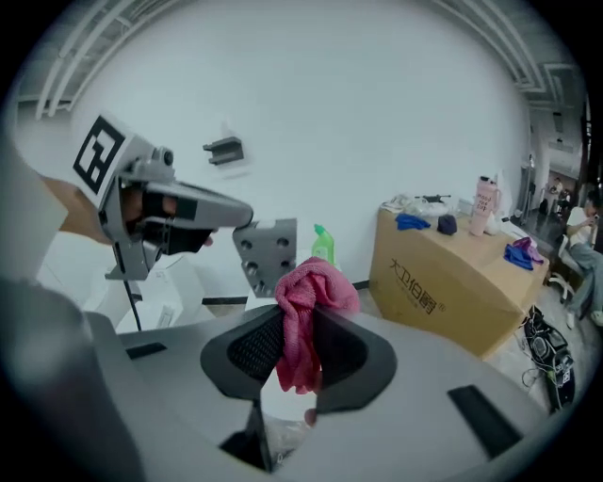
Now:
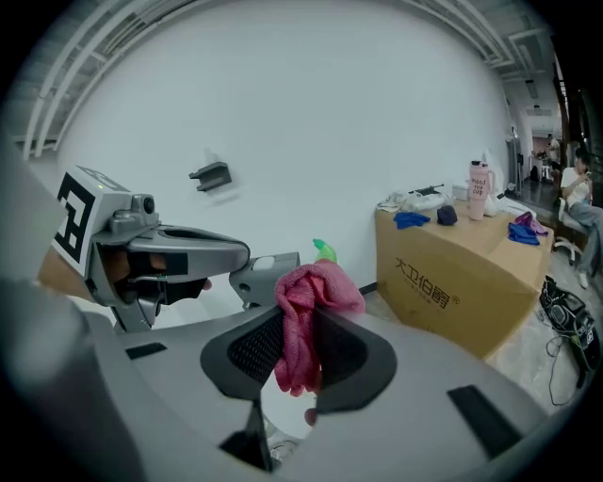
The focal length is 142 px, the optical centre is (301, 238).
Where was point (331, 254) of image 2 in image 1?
[329, 242]
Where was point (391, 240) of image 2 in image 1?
[390, 239]
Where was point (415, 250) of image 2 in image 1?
[410, 253]
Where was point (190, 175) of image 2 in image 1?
[204, 146]
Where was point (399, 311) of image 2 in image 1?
[385, 310]
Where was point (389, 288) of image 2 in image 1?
[380, 287]
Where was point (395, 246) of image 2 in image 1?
[392, 246]
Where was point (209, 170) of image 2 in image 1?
[223, 144]
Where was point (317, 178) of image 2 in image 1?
[327, 167]
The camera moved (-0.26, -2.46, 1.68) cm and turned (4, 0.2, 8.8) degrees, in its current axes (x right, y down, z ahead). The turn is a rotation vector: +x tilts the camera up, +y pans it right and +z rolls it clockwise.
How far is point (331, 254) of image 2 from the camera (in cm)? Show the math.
Same point in image 1: (329, 242)
Lens distortion: small
With the camera's turn undone = (329, 242) rotated by (-4, -0.2, -8.8) degrees = (330, 248)
Disparity in y = 248 - 254 = -6 px, too small to triangulate
Depth by eye ~ 45.4 cm
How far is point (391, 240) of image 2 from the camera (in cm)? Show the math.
Same point in image 1: (390, 239)
Lens distortion: too large to triangulate
Depth by eye ~ 67.4 cm
